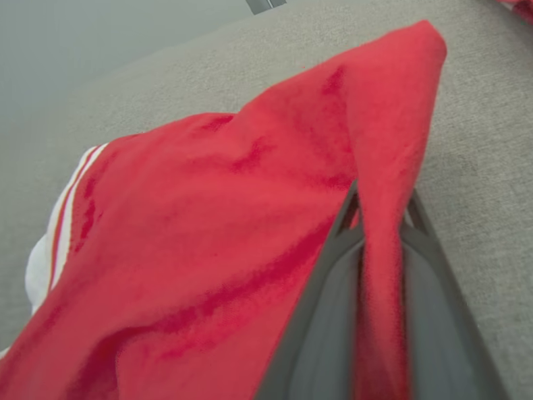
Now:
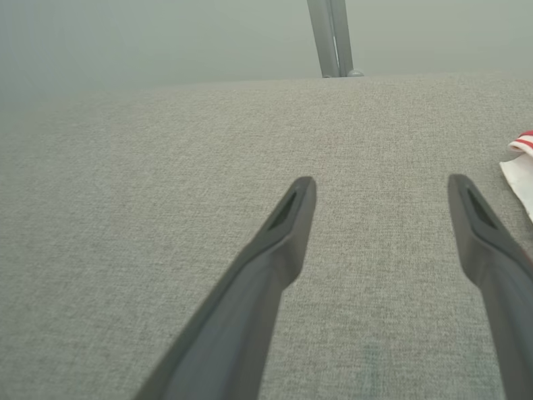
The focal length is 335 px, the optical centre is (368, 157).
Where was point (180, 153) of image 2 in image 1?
[105, 126]
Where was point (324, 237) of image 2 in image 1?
hidden
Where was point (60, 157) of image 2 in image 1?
[2, 168]
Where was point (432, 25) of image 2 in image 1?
out of view
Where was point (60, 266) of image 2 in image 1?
[11, 254]
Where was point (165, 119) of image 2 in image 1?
[91, 103]
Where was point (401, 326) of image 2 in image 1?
hidden
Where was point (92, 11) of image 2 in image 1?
[10, 30]
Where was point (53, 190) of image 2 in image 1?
out of view
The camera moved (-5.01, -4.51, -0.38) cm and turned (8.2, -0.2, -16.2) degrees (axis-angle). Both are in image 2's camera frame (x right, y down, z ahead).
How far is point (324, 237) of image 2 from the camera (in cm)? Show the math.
Match in image 1: hidden, so can't triangulate
Estimated depth ~ 20.8 cm
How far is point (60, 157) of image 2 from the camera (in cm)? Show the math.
Match in image 1: (2, 168)
Lens distortion: too large to triangulate
Estimated depth ~ 31.7 cm
